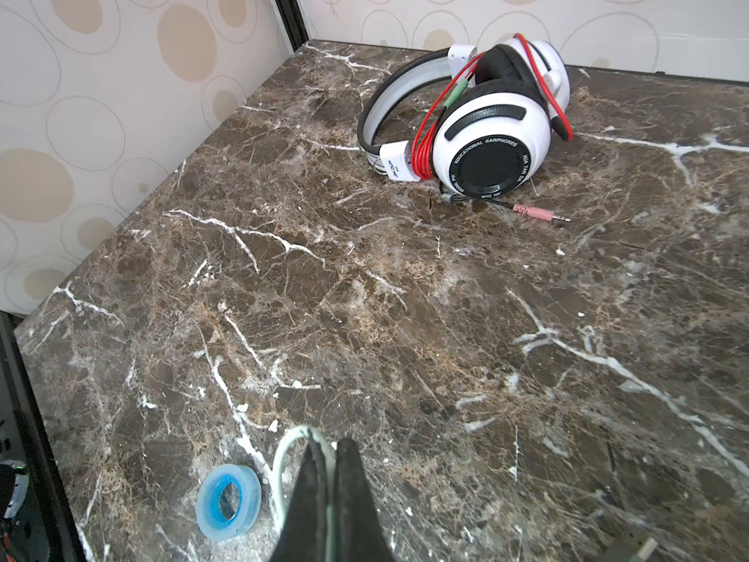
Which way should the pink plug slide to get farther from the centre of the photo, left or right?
Right.
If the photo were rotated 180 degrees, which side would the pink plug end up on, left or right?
Left.
